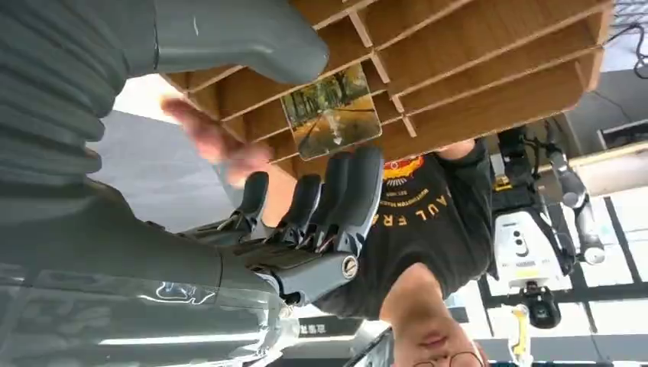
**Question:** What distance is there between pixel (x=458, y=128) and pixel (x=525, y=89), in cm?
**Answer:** It's about 4.0 cm.

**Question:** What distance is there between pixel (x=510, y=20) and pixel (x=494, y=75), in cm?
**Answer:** It's about 2.8 cm.

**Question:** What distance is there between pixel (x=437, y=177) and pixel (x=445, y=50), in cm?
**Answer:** It's about 64.5 cm.

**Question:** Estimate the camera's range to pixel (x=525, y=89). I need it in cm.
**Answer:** I'd estimate 18.4 cm.

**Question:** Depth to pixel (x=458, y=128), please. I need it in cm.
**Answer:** Looks like 20.4 cm.

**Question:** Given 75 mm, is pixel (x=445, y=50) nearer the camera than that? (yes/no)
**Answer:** no

